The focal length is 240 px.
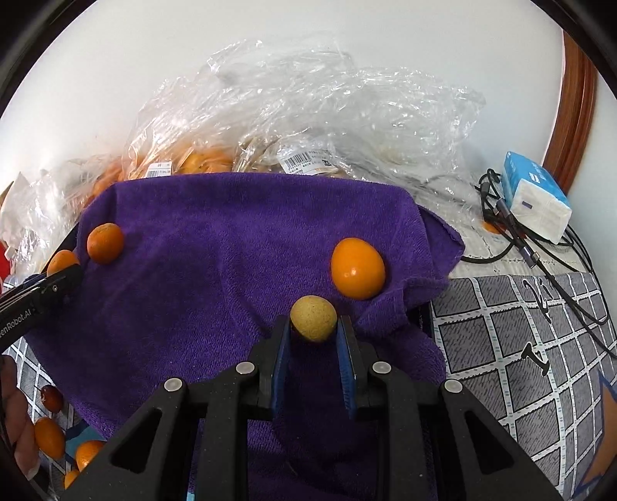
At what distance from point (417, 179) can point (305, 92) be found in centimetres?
15.9

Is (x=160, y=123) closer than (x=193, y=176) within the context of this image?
No

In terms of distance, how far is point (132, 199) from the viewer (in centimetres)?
20.1

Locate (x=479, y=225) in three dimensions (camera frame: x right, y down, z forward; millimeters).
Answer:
(172, -38, 199)

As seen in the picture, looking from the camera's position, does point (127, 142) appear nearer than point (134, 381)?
No

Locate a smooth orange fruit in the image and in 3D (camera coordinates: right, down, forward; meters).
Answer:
[358, 268], at (0.025, 0.003, 0.129)

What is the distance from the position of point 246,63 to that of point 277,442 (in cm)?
35.7

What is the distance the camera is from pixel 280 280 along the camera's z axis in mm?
152

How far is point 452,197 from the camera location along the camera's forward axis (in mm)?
218

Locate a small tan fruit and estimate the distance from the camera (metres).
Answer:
(313, 317), 0.109 metres

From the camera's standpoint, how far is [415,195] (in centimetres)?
21.5

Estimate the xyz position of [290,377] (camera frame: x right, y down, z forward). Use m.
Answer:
(-0.012, 0.059, 0.112)

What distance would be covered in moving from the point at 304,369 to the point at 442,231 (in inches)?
5.59

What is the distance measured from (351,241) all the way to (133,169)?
0.991 ft

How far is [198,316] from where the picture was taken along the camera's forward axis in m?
0.13

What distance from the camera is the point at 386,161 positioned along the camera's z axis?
226mm

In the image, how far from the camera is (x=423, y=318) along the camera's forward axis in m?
0.10

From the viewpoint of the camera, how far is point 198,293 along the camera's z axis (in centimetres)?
14.5

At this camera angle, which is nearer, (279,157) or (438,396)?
(438,396)
